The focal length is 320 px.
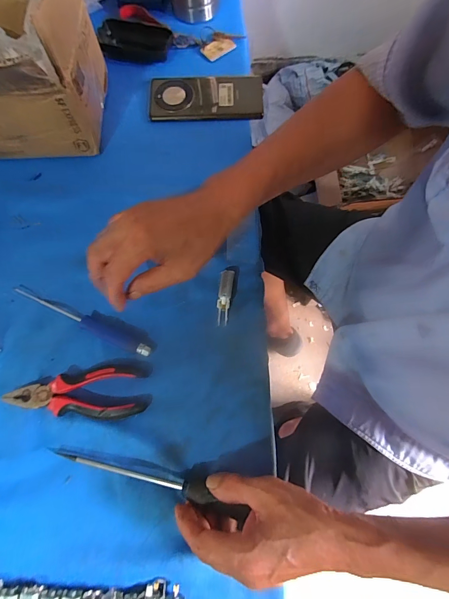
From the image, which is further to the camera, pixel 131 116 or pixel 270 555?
pixel 131 116

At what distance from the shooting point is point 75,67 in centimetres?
37.9

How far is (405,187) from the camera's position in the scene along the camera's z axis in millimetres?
1032

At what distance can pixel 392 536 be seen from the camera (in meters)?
0.265

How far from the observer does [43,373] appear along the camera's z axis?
1.246 feet

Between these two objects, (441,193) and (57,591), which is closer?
(441,193)

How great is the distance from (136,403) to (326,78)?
39.96 inches

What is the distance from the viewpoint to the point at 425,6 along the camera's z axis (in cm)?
23.9

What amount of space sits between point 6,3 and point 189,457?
0.586m

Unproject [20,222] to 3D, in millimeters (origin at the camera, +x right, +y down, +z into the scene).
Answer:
(-273, -103, 433)

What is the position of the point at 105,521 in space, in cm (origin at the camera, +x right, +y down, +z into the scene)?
(-12.5, 23.3, 34.0)

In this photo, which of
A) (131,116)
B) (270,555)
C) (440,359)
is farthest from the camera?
(131,116)

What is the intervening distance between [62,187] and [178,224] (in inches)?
9.74

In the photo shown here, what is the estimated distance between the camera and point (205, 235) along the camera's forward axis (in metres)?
0.296

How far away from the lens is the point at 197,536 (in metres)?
0.283

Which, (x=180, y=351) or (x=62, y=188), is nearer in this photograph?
(x=180, y=351)

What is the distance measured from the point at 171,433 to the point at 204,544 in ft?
0.365

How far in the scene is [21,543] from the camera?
33.6 cm

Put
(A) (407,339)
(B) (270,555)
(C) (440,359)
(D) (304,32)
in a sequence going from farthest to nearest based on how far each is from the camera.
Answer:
(D) (304,32)
(A) (407,339)
(C) (440,359)
(B) (270,555)

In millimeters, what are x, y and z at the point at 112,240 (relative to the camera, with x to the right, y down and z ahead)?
(-103, -54, 298)

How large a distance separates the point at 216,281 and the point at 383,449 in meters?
0.326

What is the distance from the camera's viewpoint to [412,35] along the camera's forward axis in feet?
0.823

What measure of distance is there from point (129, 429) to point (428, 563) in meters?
0.293
